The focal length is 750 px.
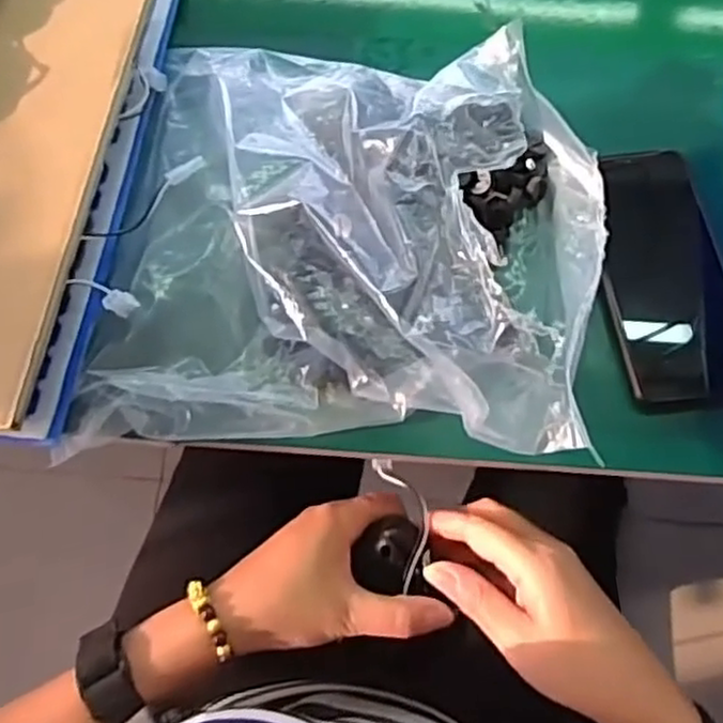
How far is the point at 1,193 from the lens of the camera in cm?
40.5

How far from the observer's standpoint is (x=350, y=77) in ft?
1.578

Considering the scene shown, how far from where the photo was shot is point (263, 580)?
0.422 metres

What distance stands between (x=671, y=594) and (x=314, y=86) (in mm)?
975

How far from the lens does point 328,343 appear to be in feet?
1.308

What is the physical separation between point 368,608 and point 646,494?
2.829 ft

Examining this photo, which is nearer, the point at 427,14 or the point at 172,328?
the point at 172,328

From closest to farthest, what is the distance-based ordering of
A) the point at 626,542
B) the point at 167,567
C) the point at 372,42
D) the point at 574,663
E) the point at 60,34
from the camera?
the point at 574,663, the point at 60,34, the point at 372,42, the point at 167,567, the point at 626,542

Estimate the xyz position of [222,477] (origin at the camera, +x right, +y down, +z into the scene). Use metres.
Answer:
(-0.111, 0.089, 0.613)

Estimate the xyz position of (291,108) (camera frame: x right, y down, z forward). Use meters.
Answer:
(-0.045, -0.163, 0.460)

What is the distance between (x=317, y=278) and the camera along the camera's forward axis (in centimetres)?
39.7

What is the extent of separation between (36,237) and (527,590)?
0.321 metres

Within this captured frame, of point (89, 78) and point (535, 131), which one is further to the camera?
point (535, 131)

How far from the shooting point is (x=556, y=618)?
401 mm

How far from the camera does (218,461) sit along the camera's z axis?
0.613 metres

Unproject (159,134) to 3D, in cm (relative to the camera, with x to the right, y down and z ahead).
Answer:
(-13.1, -14.9, 47.0)

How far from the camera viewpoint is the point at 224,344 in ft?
1.428

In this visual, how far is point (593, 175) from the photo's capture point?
46.0 cm

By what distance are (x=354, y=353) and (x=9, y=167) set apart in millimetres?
222

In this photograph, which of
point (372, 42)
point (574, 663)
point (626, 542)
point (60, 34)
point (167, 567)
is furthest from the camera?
point (626, 542)

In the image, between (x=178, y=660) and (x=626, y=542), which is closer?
(x=178, y=660)

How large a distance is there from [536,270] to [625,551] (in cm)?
83.3

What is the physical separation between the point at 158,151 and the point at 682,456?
369 mm
